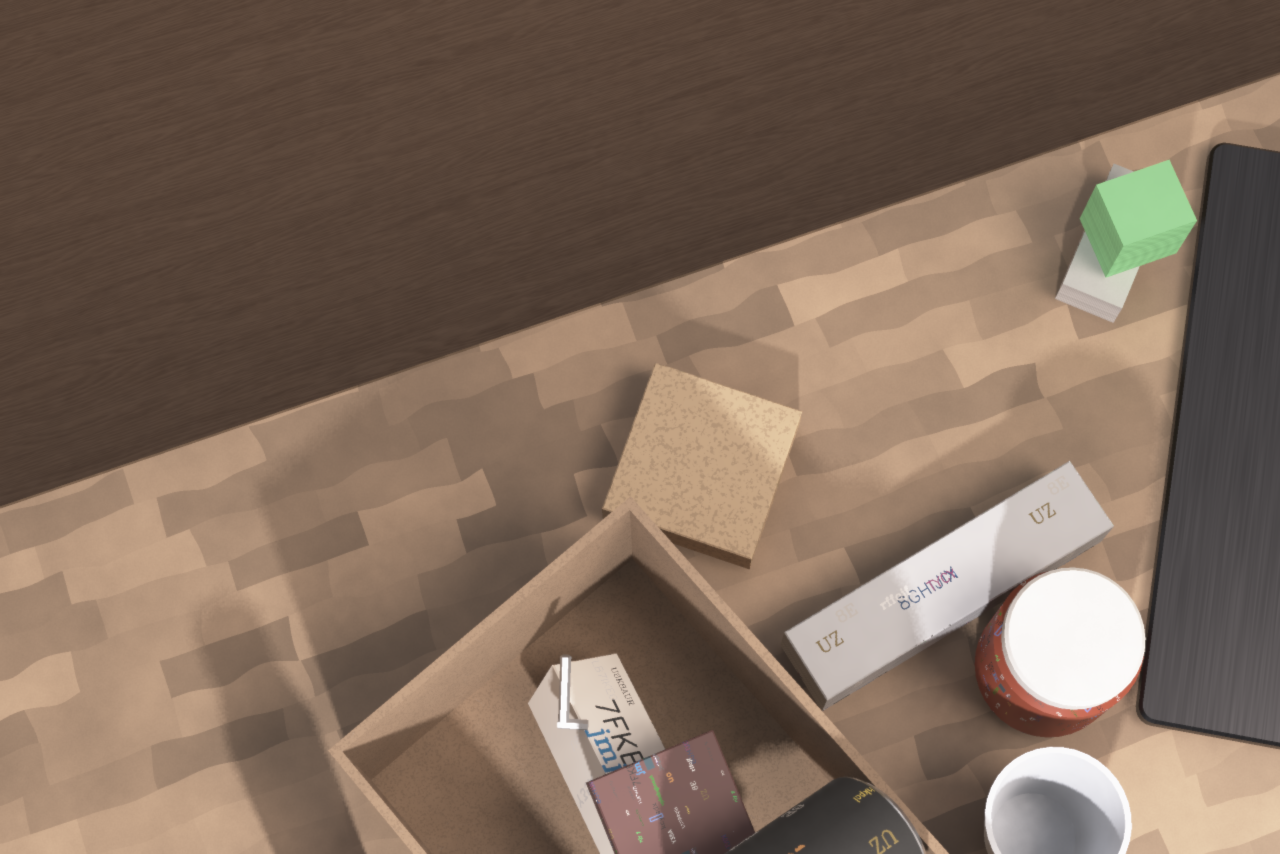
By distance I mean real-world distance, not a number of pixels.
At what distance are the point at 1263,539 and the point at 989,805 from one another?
242 mm

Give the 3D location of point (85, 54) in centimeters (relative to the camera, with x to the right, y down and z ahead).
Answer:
(-58.2, -39.1, 238.3)

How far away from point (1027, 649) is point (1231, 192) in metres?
0.333

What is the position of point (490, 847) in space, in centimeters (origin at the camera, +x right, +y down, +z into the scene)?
(-8.2, 22.9, 123.8)

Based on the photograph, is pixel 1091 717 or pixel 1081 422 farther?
pixel 1081 422

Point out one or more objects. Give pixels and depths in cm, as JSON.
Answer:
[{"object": "jar", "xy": [1060, 652], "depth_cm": 116.6}, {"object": "box", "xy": [704, 463], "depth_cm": 127.0}]

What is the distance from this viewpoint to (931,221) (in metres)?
1.337

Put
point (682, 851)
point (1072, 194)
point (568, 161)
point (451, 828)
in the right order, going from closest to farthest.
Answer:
1. point (682, 851)
2. point (451, 828)
3. point (1072, 194)
4. point (568, 161)

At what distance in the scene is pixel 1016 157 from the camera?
7.681 ft

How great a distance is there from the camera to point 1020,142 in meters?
2.346

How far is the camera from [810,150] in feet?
7.695

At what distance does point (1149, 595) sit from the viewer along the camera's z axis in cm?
127.6

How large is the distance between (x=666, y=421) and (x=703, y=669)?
14.0cm

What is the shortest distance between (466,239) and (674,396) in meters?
1.075

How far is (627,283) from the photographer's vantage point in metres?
2.308

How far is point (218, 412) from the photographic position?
7.465 ft

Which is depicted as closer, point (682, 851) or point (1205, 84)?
point (682, 851)

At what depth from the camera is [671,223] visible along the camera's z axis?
2.325 metres
